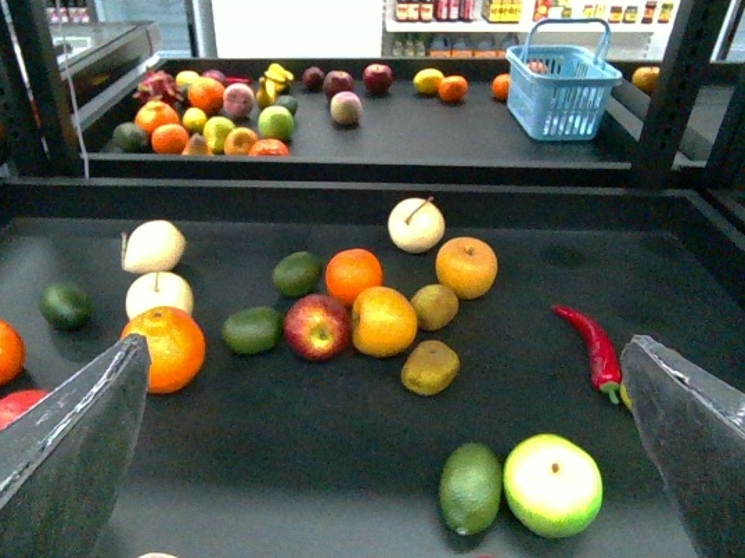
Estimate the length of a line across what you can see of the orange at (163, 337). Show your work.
True size: about 9.5 cm
Edges: (149, 310), (187, 384)
Apparent size = sqrt((187 - 149)^2 + (384 - 310)^2) = 83 px
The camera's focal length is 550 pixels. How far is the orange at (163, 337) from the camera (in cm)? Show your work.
Distance from the camera = focal length * true size / apparent size = 550 * 9.5 / 83 = 63.0 cm
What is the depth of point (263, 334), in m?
0.69
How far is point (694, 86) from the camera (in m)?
0.89
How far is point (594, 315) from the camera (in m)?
0.78
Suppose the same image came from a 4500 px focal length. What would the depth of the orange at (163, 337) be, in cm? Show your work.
Distance from the camera = focal length * true size / apparent size = 4500 * 9.5 / 83 = 515.1 cm
